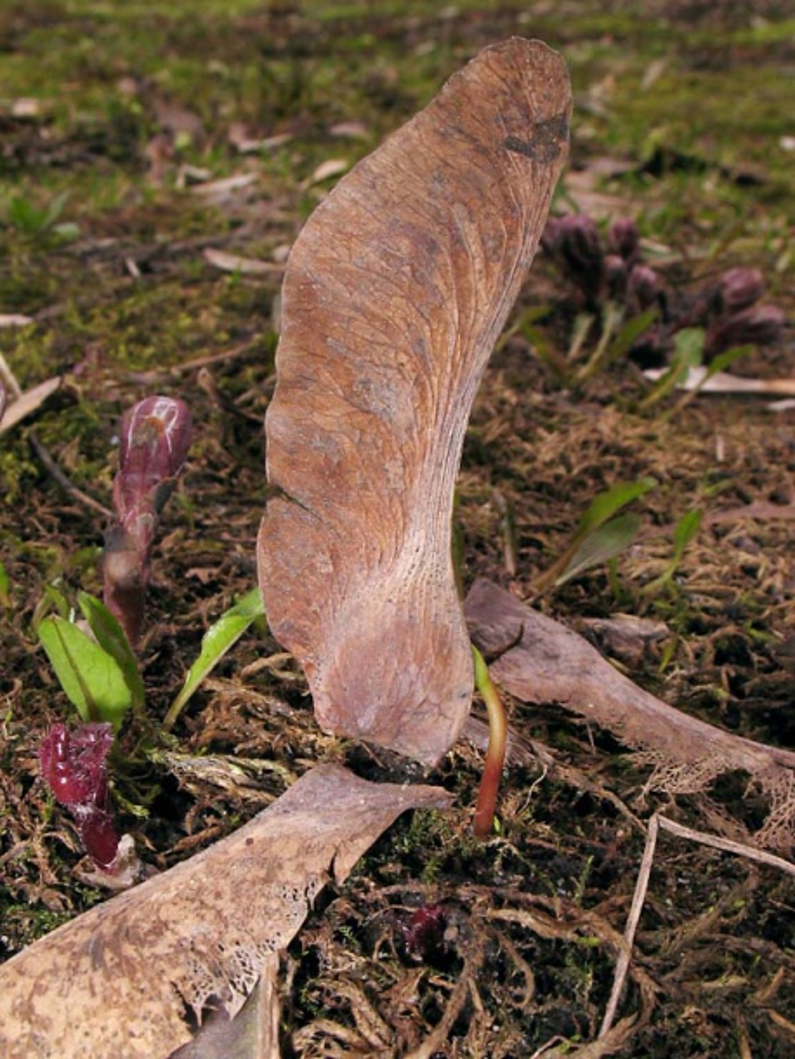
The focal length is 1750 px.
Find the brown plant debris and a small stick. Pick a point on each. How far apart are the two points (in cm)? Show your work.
Brown plant debris: at (400, 393), depth ≈ 10.1 cm
Small stick: at (630, 926), depth ≈ 10.0 cm
Difference across the image ≈ 3.3 cm
Depth difference = 10.1 - 10.0 = 0.1 cm
Straight-line distance = √(difference across the image² + depth difference²) = √(3.3² + 0.1²) = 3.3 cm
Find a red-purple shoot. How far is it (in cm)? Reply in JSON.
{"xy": [141, 502], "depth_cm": 11.5}
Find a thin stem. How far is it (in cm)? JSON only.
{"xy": [492, 749], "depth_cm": 10.1}
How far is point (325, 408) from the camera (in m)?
0.100
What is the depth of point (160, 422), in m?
0.113
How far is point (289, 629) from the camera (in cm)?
10.0
